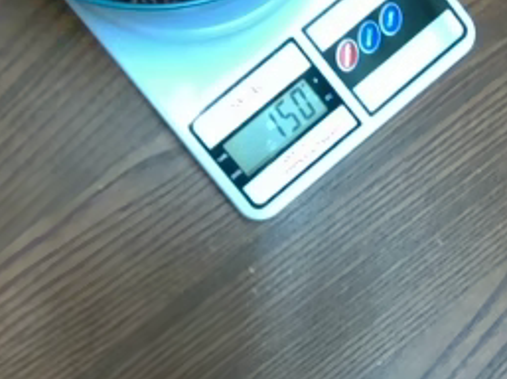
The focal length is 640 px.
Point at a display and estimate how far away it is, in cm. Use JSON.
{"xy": [292, 113], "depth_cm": 31.6}
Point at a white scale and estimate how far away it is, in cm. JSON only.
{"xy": [275, 72], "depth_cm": 31.4}
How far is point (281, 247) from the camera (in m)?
0.328
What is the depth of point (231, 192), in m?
0.313
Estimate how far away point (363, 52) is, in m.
0.319
